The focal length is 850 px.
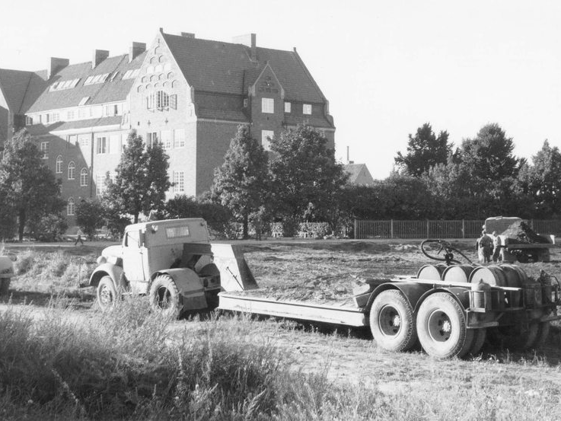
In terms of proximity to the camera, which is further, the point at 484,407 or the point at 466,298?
the point at 466,298

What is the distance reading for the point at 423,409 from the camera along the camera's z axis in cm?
838

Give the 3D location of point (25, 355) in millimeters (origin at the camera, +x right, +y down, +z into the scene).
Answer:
(-3111, 1774, 10312)

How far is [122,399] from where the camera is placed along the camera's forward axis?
1026 centimetres

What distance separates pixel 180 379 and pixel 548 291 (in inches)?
279

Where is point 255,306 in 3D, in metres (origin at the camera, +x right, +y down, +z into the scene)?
(-0.51, 1.93, 17.06)

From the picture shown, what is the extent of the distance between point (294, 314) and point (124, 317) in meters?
4.98

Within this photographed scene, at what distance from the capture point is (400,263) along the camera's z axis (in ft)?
117

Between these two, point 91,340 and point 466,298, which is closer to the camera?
point 91,340

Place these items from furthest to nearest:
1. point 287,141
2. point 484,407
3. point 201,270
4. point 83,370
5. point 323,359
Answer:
point 287,141 > point 201,270 > point 323,359 > point 83,370 > point 484,407

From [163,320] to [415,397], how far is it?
403 centimetres

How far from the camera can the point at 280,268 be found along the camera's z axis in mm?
30502

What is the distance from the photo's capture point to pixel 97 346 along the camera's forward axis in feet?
35.4

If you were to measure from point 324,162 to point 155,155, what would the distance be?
12.2m

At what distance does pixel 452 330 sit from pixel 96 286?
11427mm

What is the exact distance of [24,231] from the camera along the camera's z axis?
60969mm

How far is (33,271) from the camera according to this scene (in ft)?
105

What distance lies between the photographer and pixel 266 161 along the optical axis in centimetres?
5821

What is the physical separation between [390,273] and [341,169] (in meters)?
31.1

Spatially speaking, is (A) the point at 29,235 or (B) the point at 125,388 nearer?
(B) the point at 125,388

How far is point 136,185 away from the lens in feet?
190

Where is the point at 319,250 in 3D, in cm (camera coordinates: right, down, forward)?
(202, 206, 4412)

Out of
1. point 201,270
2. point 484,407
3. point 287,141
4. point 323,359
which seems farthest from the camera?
point 287,141
